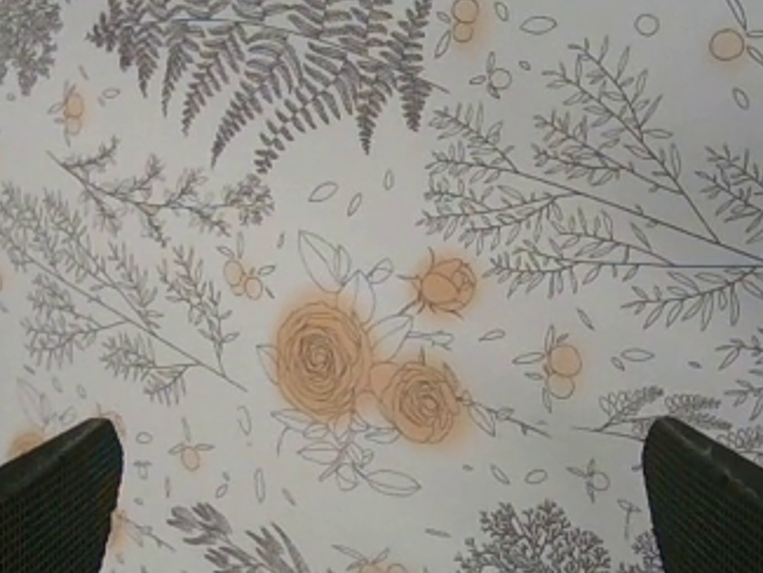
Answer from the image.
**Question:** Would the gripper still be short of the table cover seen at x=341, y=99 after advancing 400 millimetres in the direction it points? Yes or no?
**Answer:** no

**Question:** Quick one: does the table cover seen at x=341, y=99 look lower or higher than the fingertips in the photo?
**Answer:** higher

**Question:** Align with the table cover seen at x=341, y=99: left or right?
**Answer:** left

